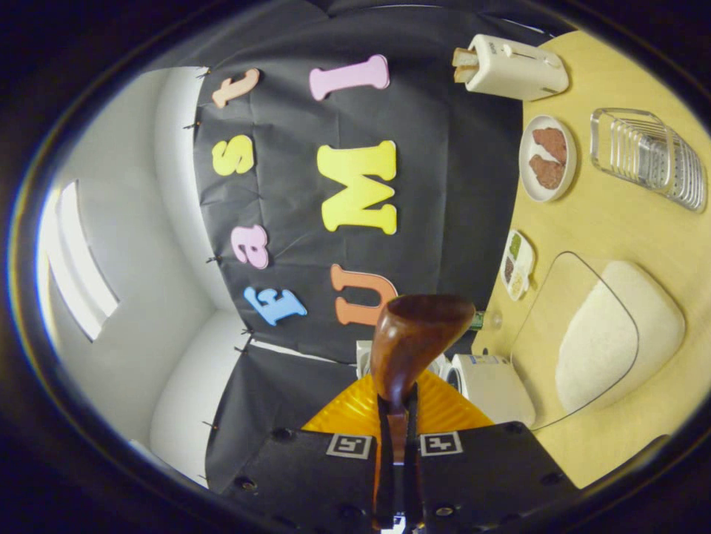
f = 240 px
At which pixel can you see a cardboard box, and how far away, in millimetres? can't see any cardboard box
